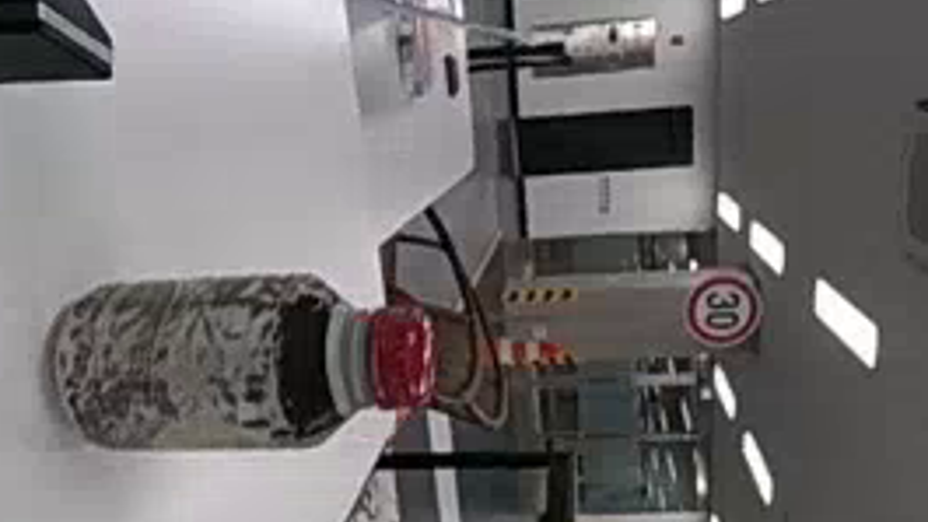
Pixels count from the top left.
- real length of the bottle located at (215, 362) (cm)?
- 13.5 cm
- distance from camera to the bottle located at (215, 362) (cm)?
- 25.8 cm
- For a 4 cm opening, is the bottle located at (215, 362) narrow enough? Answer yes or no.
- no
